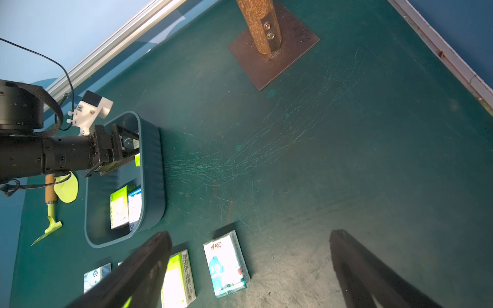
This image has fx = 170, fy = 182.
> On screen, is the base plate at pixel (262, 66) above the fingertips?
yes
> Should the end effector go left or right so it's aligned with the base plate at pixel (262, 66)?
right
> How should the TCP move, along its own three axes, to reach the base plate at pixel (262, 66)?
3.2 centimetres to the right, 6.6 centimetres up, 33.3 centimetres forward
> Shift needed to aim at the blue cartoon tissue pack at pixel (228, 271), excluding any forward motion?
2.8 centimetres to the left, 19.3 centimetres down
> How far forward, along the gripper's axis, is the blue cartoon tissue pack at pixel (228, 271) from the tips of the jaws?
9.7 centimetres
